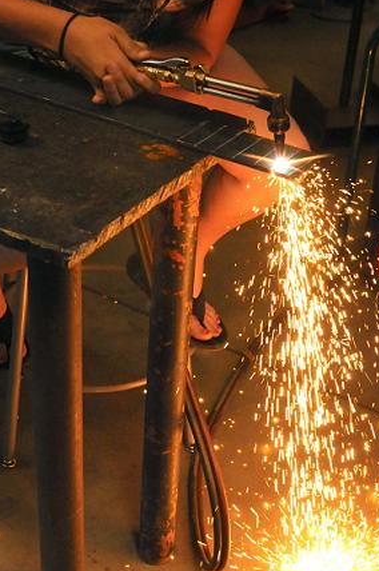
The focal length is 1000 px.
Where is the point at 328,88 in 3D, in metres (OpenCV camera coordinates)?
(0.54, -0.77, 3.83)

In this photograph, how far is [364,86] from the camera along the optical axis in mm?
2457

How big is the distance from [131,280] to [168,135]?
112 centimetres

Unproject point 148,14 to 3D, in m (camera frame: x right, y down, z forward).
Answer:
(-0.08, -0.53, 1.92)

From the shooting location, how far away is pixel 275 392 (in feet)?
7.43

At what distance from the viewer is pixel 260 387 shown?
228cm

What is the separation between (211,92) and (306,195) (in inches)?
66.4

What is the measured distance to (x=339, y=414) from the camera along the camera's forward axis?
2.23 metres

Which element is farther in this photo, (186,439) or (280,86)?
(280,86)

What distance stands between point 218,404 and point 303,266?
781mm

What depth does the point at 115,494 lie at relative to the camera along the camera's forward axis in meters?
1.97

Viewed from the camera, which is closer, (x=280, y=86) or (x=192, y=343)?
(x=192, y=343)

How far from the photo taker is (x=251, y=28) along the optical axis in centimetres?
450

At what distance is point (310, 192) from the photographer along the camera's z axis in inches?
126

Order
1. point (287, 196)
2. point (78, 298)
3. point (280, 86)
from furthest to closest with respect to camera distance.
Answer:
point (280, 86)
point (287, 196)
point (78, 298)

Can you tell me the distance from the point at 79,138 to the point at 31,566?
31.2 inches

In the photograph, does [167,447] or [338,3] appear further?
[338,3]

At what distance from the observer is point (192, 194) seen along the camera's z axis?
4.76ft

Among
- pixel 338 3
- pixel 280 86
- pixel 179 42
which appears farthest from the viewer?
pixel 338 3

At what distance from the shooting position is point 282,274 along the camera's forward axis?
2.73 metres

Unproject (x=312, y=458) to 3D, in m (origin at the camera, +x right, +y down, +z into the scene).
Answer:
(0.26, 0.36, 2.09)

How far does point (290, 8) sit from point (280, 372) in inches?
108

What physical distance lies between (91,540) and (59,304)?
2.44 ft
